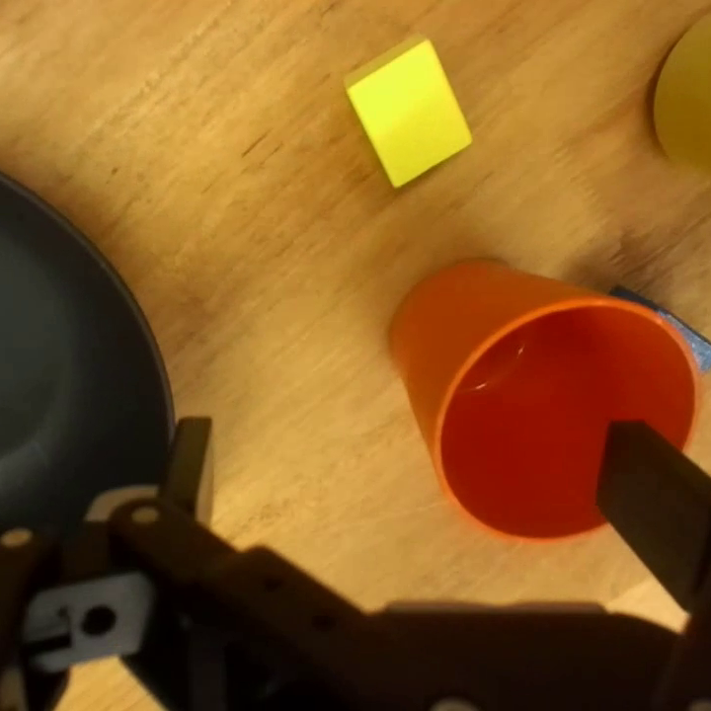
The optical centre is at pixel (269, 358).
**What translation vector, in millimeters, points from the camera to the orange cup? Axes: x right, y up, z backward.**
(102, 0, -276)

